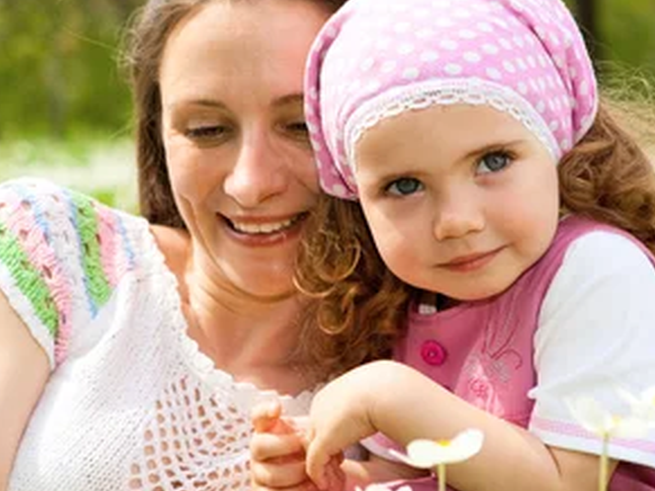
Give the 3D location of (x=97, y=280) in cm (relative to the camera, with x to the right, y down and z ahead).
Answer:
(-38, 6, 254)

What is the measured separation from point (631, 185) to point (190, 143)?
0.68 meters

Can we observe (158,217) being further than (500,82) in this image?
Yes

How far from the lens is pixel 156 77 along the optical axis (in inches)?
107

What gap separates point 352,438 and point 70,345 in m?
0.65

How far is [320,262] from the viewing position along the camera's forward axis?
2321 mm

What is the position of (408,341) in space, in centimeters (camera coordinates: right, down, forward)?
(12, 14, 231)

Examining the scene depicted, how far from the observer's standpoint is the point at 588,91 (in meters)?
2.19

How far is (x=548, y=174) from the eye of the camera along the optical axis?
2080 mm

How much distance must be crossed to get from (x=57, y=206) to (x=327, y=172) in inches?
21.0

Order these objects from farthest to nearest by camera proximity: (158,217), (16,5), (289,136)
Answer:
(16,5) > (158,217) > (289,136)

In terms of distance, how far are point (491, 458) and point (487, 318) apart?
27 centimetres

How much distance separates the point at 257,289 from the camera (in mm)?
2455

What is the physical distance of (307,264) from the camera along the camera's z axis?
236 centimetres

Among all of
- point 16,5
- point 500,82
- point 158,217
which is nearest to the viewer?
point 500,82

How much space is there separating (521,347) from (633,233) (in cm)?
33

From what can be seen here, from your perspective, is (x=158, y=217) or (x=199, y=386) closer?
(x=199, y=386)

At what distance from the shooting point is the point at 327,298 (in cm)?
235

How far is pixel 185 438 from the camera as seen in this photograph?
2.43 m

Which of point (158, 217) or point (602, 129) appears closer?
point (602, 129)

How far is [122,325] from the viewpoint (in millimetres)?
2476

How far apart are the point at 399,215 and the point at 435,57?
0.22 metres

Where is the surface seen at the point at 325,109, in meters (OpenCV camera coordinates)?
(0.00, -0.19, 2.14)
